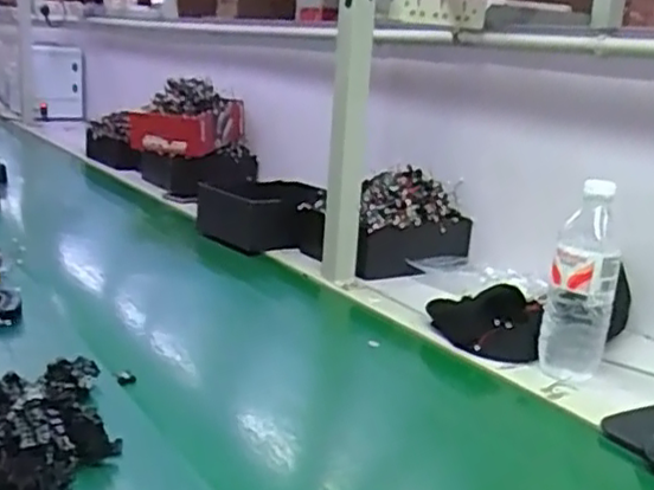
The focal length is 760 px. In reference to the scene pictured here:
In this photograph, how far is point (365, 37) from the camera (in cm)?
115.3

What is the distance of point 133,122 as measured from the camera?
183.6cm

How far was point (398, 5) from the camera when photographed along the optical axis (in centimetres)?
118.3

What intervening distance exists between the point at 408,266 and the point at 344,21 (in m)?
0.401

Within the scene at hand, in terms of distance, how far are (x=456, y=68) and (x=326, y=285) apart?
0.460m

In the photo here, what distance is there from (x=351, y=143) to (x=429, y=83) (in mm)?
276

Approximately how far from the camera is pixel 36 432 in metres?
0.583

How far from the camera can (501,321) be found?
0.982 m

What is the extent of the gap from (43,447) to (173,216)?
106.1 cm

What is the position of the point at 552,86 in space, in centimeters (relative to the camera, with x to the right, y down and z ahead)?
(35.7, -25.0, 122.4)

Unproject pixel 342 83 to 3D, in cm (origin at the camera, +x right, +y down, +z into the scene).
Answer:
(2.3, -24.0, 113.2)

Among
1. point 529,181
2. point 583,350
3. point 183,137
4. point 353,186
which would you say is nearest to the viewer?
point 583,350

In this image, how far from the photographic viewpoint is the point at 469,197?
4.485 ft

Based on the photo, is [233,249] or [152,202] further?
[152,202]

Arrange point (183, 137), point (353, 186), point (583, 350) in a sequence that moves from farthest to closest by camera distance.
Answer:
point (183, 137)
point (353, 186)
point (583, 350)

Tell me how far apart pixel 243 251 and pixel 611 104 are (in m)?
0.648

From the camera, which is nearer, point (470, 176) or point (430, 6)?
point (430, 6)

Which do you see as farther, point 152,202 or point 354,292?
point 152,202

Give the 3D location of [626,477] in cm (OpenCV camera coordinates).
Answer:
(28.7, 22.4, 74.7)

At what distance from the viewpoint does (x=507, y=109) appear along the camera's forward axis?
1292mm

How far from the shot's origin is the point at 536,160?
4.229ft

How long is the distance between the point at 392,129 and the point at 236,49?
787 mm

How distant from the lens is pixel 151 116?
1.748 metres
